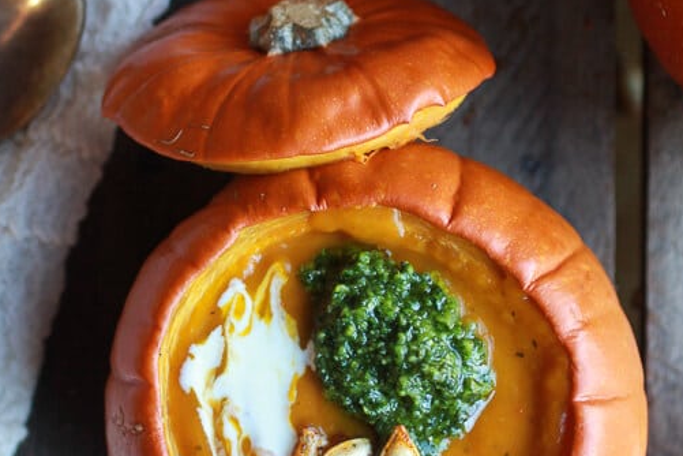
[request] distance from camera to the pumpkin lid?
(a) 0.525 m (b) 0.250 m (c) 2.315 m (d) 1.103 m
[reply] a
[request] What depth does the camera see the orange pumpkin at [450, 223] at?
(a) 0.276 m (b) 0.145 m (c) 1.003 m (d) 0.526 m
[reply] d
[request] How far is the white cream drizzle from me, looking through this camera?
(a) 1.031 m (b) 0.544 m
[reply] b
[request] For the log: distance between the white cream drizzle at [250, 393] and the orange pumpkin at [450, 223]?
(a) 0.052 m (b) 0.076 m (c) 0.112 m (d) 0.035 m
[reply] b
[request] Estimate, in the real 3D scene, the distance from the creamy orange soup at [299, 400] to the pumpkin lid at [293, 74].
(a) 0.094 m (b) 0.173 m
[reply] a
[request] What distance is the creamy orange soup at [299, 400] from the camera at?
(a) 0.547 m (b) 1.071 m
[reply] a
